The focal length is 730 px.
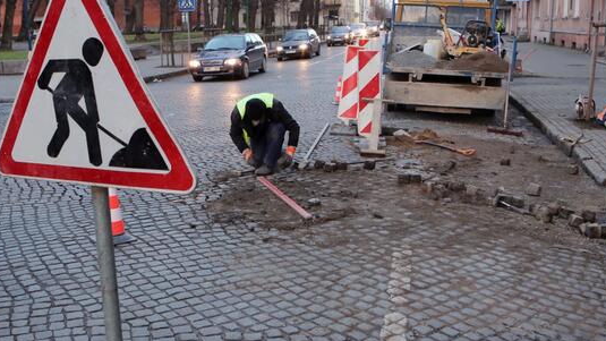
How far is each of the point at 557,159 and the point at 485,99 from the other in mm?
3467

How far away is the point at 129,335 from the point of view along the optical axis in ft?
13.4

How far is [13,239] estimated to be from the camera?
6.02 m

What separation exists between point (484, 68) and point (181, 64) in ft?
69.6

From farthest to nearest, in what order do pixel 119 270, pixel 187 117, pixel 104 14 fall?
1. pixel 187 117
2. pixel 119 270
3. pixel 104 14

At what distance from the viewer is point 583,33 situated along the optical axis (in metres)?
37.2

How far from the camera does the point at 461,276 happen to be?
5.15 m

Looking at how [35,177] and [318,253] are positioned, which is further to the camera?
[318,253]

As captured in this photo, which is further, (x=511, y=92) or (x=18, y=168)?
(x=511, y=92)

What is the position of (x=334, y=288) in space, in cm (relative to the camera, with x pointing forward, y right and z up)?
(487, 21, -79)

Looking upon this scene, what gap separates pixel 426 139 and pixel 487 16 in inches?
321

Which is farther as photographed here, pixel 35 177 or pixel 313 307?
pixel 313 307

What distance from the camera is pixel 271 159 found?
814 centimetres

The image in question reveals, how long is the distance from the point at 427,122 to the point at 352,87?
3.04 m

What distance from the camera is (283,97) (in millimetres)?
17784

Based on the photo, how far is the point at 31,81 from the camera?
2.80 meters

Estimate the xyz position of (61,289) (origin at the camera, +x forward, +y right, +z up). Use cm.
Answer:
(482, -163, -80)

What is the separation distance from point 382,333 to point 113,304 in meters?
1.78

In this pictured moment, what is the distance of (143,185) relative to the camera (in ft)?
9.05

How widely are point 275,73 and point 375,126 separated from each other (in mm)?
18847

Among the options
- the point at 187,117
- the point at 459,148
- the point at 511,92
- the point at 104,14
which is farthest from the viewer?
the point at 511,92

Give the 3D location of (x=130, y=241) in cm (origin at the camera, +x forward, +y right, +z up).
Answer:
(596, -143, -59)

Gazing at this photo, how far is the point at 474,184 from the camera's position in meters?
8.29
